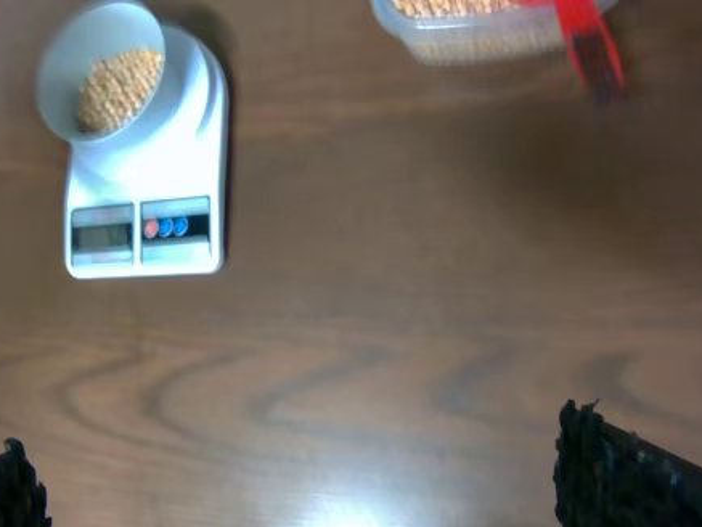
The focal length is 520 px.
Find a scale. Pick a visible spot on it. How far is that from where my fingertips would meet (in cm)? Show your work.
Where the fingertips would meet: pixel (278, 478), depth ≈ 9.5 cm
Scale: pixel (143, 219), depth ≈ 44.3 cm
Ahead = object depth - fingertip depth = 44.3 - 9.5 = 34.8 cm
Right of the fingertips ≈ -11.5 cm
Down from the fingertips ≈ -9.2 cm
Distance = sqrt(ahead^2 + right^2 + down^2) = sqrt(34.8^2 + (-11.5)^2 + (-9.2)^2) = 37.8 cm
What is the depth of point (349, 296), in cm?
39.4
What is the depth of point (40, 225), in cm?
50.5
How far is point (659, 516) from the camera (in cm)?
6.6
